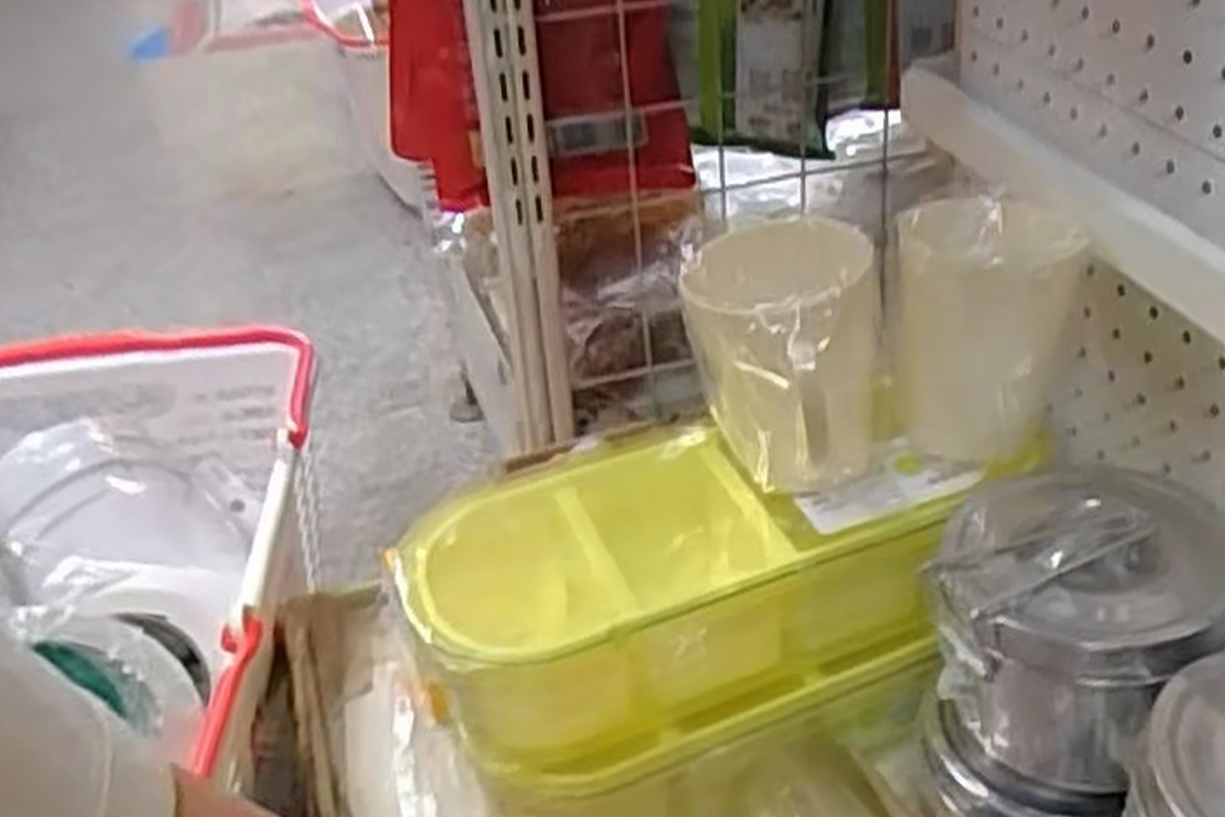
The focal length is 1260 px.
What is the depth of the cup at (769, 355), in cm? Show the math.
Opposite edges: (779, 216), (779, 495)
True span ≈ 12.5 cm
Span in the image = 495 − 216 = 279 px
Depth = focal length × true span ÷ span in the image = 1260 × 12.5 ÷ 279 = 56.5 cm
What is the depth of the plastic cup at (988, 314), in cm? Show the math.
Opposite edges: (988, 194), (988, 465)
True span ≈ 12.7 cm
Span in the image = 465 − 194 = 271 px
Depth = focal length × true span ÷ span in the image = 1260 × 12.7 ÷ 271 = 59.0 cm
